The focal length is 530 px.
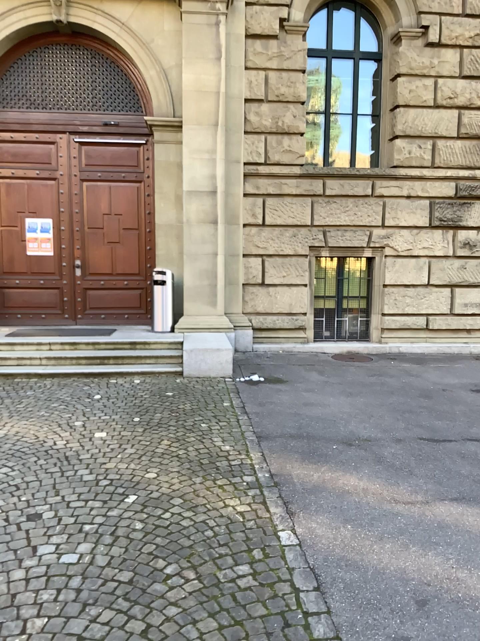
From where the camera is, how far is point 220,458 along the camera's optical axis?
439cm

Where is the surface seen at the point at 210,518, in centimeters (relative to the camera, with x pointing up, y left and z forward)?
(-131, 19, 340)

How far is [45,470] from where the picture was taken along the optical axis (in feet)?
13.3

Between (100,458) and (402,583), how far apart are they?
2531mm

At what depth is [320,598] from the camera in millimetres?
2615

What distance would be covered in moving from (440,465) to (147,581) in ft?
8.42

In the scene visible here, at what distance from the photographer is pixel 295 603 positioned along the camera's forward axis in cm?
258

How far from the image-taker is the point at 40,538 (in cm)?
314

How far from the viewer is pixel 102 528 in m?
3.26

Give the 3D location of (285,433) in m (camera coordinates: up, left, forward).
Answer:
(-1.12, -0.43, 4.98)

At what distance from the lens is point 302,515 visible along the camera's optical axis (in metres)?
3.43

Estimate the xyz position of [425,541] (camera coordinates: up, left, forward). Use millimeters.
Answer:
(-1339, -1097, 3137)

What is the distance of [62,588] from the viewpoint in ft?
8.85

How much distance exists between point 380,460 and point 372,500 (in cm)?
76

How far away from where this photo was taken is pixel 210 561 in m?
2.93
